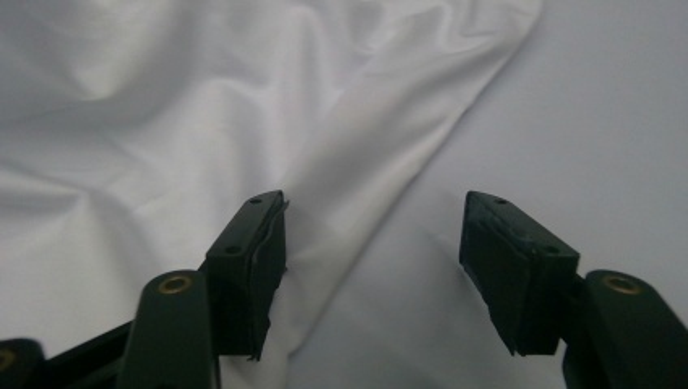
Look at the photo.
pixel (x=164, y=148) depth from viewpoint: 13.8 centimeters
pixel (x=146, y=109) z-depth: 14.2 centimeters
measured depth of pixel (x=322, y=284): 10.0 centimeters
